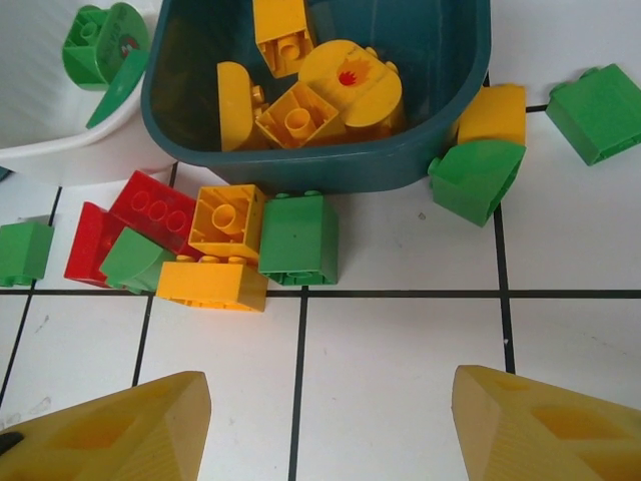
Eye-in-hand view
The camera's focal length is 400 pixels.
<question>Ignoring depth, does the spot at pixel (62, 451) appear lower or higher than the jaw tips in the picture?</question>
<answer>lower</answer>
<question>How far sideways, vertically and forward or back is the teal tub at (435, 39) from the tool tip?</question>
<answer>right 2.6 inches, up 3.0 inches, forward 7.8 inches</answer>
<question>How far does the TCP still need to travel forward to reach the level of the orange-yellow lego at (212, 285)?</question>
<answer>3.9 inches</answer>
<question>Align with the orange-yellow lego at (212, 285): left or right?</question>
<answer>left</answer>
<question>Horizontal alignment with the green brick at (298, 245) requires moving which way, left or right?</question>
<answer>left</answer>
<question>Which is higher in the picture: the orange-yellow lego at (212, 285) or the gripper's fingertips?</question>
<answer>the orange-yellow lego at (212, 285)</answer>
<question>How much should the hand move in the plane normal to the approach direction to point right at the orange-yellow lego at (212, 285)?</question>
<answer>left 2.2 inches, down 1.3 inches</answer>
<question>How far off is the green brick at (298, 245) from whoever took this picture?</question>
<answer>7.5 inches</answer>
